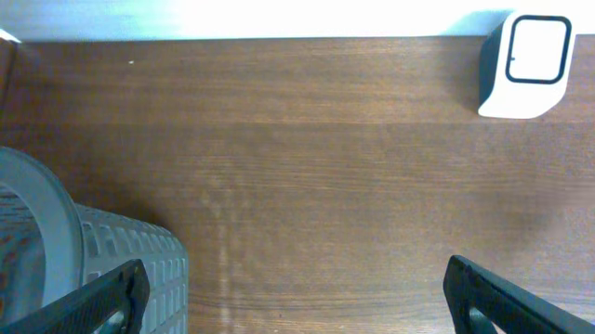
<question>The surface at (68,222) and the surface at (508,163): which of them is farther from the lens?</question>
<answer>surface at (508,163)</answer>
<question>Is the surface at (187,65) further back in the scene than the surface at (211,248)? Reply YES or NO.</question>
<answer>YES.</answer>
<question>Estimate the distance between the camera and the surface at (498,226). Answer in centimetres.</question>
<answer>42.1</answer>
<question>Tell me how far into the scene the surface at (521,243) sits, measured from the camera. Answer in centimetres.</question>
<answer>41.5</answer>
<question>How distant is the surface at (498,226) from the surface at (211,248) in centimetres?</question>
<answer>40.8</answer>
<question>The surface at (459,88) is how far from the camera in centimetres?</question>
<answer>46.8</answer>
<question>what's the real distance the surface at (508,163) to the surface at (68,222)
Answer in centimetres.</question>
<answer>51.7</answer>
